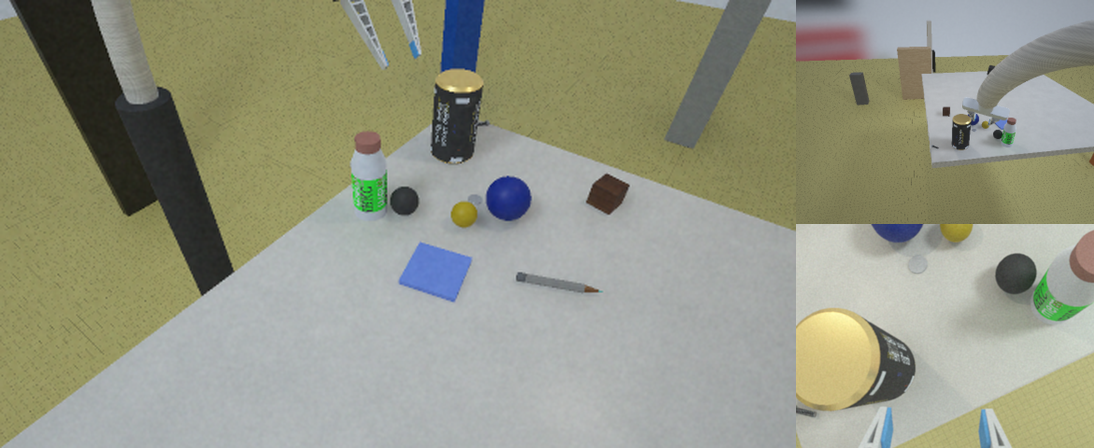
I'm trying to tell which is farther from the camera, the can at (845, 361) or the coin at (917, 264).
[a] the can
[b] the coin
[b]
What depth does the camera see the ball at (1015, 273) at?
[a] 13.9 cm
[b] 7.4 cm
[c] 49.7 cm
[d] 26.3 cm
[d]
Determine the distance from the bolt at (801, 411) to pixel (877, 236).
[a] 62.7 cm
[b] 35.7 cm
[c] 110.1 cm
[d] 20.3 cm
[d]
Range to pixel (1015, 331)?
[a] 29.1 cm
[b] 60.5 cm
[a]
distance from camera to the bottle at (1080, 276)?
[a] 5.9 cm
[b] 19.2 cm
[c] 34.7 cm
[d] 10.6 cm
[b]
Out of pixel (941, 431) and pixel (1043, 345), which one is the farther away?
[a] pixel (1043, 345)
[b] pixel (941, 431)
[b]
